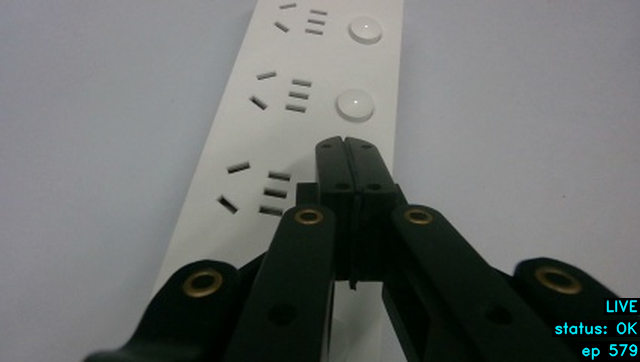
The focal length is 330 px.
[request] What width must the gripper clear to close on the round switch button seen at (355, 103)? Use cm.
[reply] My estimate is 1.4 centimeters.
